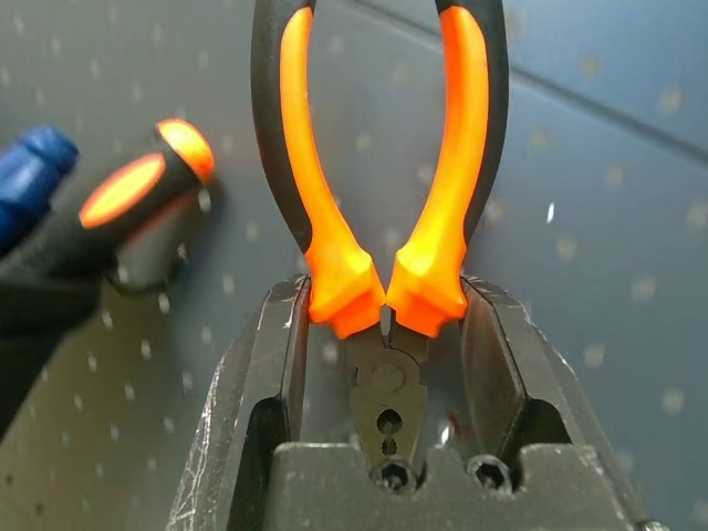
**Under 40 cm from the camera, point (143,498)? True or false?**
true

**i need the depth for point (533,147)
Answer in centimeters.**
Somewhere near 14 cm.

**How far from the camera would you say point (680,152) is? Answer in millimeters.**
About 125 mm.

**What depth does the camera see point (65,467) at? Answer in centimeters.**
The camera is 23 cm from point (65,467).

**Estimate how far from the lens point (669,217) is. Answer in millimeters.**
Point (669,217) sits about 128 mm away.

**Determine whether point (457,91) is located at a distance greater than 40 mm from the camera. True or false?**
true

